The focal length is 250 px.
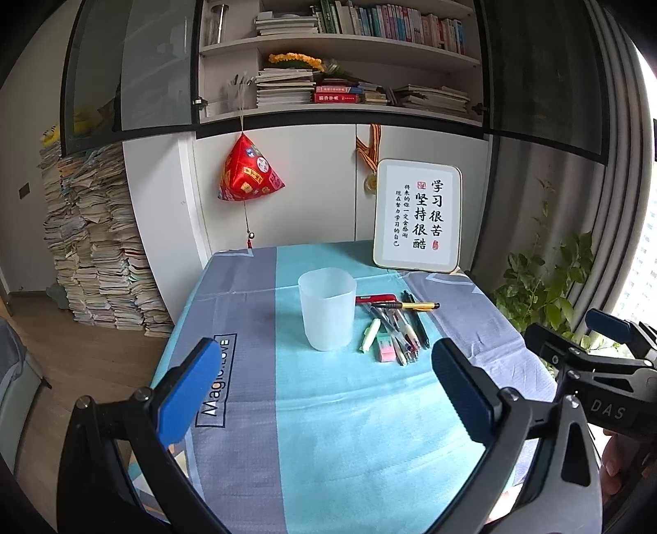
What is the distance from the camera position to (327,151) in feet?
2.343

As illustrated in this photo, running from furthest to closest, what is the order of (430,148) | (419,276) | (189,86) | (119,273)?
1. (119,273)
2. (430,148)
3. (189,86)
4. (419,276)

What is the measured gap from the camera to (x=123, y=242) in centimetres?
79.3

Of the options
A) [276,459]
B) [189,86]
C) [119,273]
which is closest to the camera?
[276,459]

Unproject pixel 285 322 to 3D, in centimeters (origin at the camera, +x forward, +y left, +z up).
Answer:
(39.3, 7.1, -8.7)

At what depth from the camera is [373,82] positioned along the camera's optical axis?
821mm

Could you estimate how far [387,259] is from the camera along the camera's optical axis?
20.78 inches

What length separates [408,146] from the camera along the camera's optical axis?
0.726 meters

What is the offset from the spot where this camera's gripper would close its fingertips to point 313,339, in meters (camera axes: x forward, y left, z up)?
(0.206, 0.023, -0.064)

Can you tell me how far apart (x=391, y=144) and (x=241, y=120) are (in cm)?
47.6

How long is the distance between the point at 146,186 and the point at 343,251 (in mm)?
669

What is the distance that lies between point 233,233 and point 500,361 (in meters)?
0.823

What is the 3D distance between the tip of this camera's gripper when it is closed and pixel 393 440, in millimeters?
188

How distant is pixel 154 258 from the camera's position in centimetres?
75.6

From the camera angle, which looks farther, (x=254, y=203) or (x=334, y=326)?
(x=254, y=203)

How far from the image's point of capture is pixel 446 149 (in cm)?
73.8

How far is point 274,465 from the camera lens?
194 millimetres

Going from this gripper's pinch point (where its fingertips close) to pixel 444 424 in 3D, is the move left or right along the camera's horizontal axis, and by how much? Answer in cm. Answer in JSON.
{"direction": "right", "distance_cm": 13.3}

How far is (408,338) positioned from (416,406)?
0.358ft

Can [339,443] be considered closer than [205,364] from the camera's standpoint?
No

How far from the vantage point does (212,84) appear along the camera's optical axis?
616mm

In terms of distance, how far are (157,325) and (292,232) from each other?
83.4 centimetres

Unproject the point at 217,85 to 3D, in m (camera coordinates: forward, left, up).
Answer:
(0.623, 0.379, 0.619)

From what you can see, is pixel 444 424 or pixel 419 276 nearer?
pixel 444 424

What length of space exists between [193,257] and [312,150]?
1.732 feet

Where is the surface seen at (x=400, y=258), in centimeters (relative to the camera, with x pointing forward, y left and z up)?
(52.3, -15.0, 2.1)

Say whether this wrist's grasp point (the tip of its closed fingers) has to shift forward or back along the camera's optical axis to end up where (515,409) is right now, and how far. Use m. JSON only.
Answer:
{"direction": "back", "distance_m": 0.077}
